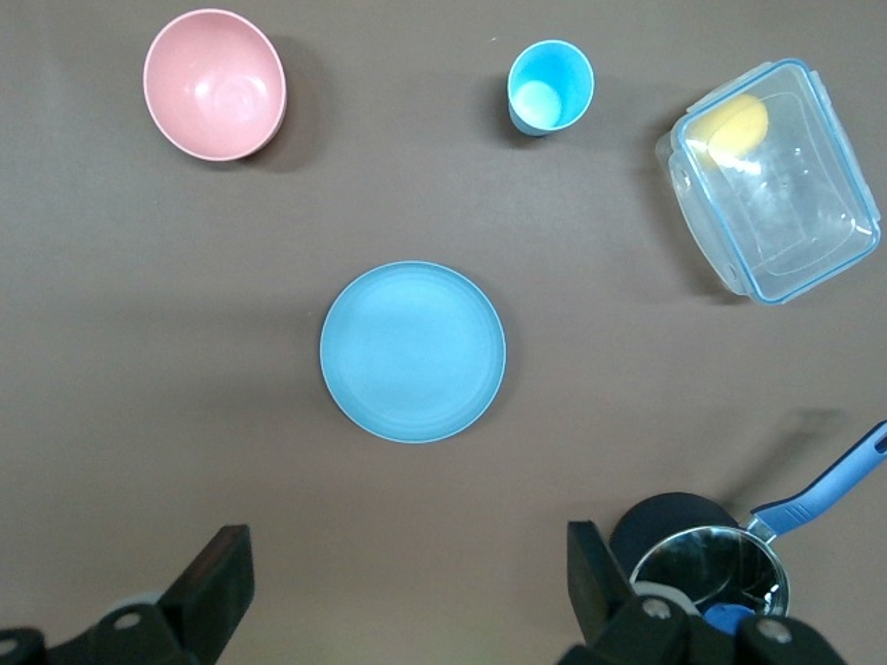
Estimate depth: the blue plate at column 413, row 351.
Answer:
0.599 metres
